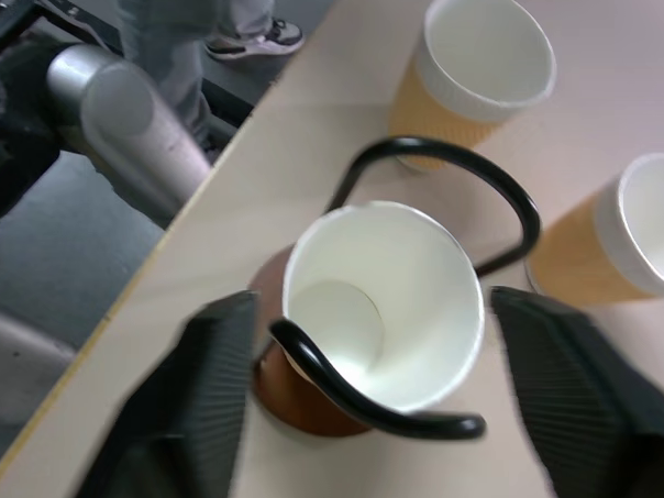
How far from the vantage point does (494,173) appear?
0.156 metres

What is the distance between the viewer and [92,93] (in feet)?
1.128

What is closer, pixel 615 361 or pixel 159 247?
pixel 615 361

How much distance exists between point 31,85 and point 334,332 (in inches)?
12.13

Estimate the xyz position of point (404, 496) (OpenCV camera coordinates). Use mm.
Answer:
(37, 127, 222)

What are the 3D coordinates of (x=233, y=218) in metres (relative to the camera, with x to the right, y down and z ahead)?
(-0.056, -0.017, 0.246)

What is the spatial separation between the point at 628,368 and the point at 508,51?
0.224 metres

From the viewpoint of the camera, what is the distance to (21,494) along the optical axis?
0.616 feet

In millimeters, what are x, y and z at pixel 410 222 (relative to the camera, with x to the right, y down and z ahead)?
(31, -11, 175)

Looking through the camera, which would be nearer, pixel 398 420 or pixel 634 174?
pixel 398 420

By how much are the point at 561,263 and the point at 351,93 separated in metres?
0.168

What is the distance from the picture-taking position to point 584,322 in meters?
0.078

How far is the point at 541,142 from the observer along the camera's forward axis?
317 mm

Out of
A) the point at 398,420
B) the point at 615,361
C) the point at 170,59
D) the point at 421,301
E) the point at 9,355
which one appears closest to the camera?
the point at 615,361

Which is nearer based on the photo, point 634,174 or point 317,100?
point 634,174

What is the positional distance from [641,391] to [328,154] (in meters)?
0.229

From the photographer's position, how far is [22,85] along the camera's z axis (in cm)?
32.4

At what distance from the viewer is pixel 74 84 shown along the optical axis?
339mm

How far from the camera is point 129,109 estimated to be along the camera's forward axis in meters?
0.369

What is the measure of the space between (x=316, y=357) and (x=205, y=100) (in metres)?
0.957

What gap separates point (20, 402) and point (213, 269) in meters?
0.282

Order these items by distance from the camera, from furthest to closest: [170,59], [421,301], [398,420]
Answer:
[170,59] > [421,301] > [398,420]

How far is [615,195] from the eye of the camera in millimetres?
209
